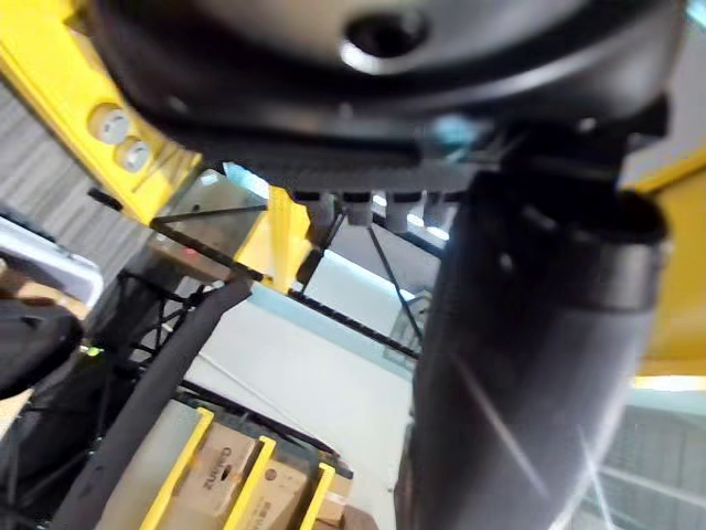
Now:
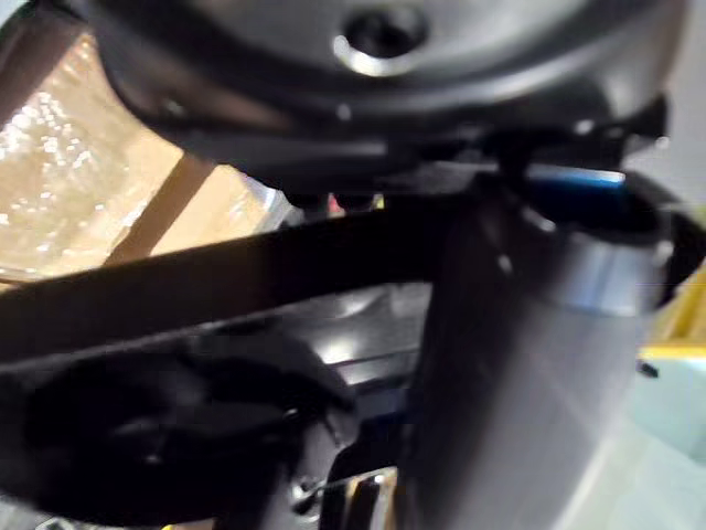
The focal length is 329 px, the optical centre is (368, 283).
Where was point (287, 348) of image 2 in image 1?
out of view
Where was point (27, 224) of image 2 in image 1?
out of view
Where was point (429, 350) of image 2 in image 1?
on the gripper
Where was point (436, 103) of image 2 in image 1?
moved
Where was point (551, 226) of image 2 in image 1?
on the gripper
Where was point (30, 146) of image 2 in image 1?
out of view
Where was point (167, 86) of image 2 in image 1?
on the gripper
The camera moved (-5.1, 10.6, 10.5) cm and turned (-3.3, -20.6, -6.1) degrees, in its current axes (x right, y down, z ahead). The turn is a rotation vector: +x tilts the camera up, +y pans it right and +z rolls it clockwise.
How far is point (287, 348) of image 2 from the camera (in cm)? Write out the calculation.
In image 1: out of view, so can't triangulate
Estimated depth ≈ 11.3 cm
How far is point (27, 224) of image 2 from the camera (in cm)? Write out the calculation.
In image 1: out of view, so can't triangulate
Estimated depth ≈ 27.7 cm
